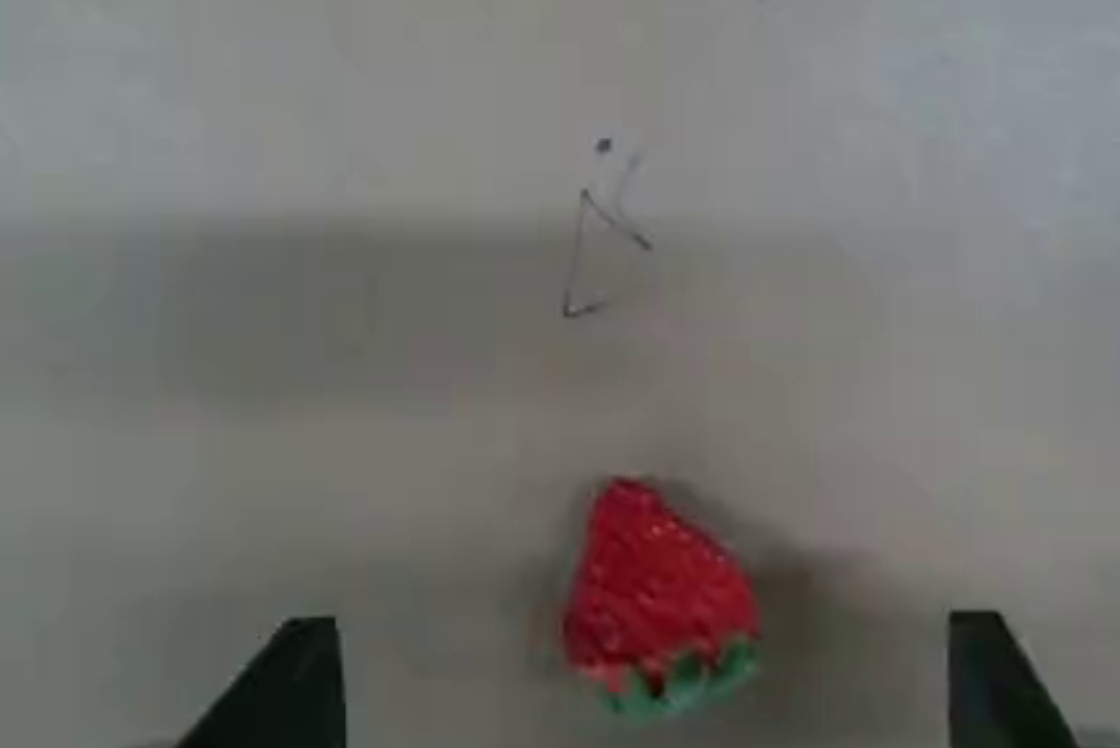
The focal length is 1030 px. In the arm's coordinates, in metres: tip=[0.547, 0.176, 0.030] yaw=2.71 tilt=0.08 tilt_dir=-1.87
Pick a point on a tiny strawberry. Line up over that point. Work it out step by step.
Tiny strawberry: at (655, 600)
Spot straight below the gripper: (656, 611)
Error right in the image ~ 0.000 m
Error up in the image ~ 0.001 m
Image right, in the arm's axes = (cos(yaw), sin(yaw)) = (cos(2.71), sin(2.71)) = (-0.908, 0.418)
Image up, in the arm's axes = (-sin(yaw), cos(yaw)) = (-0.418, -0.908)
Move = error right * image right + error up * image up = 0.000 * (-0.908, 0.418) + 0.001 * (-0.418, -0.908) = (0.000, -0.001) m
New position = tip + move = (0.547, 0.176) + (0.000, -0.001) = (0.547, 0.175) m
Length of the move = sqrt(0.000**2 + (-0.001)**2) = 0.001 m
Already lined up (within 0.02 m)? 0.001 < 0.02, so yes
